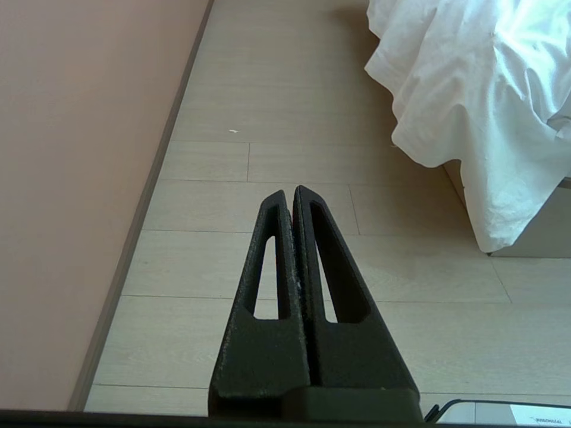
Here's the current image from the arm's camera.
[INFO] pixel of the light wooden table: Light wooden table not found
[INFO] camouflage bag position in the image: Not in view
